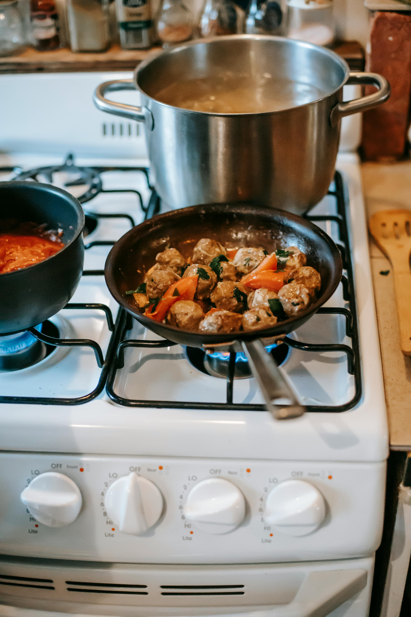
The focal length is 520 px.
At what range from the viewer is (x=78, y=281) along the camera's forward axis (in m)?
0.60

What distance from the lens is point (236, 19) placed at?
3.19ft

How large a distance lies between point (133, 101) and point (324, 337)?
609 mm

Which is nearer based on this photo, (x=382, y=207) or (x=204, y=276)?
(x=204, y=276)

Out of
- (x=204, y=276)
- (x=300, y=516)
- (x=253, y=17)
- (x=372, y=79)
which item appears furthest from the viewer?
(x=253, y=17)

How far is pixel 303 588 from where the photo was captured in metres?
0.56

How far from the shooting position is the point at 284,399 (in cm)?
43

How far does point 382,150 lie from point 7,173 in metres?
0.71

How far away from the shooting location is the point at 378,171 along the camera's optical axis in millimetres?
992

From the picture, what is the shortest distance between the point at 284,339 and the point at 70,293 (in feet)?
0.78

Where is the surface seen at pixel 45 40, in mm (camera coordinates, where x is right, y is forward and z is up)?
(-308, 1012, 518)

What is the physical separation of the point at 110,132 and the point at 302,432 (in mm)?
739

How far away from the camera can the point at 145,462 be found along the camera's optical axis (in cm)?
52

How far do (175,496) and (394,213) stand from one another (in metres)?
0.56

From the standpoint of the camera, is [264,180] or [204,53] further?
[204,53]

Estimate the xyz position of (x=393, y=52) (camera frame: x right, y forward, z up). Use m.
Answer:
(0.33, 0.92, 0.45)

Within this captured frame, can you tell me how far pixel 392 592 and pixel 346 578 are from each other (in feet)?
0.30

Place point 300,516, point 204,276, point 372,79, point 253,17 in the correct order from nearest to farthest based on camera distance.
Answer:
1. point 300,516
2. point 204,276
3. point 372,79
4. point 253,17

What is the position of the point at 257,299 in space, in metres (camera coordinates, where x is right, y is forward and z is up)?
(0.06, 0.58, 0.01)

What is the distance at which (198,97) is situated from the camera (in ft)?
2.88

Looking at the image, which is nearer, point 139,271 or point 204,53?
point 139,271

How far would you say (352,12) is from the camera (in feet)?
3.27

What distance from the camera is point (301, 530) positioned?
0.51 metres
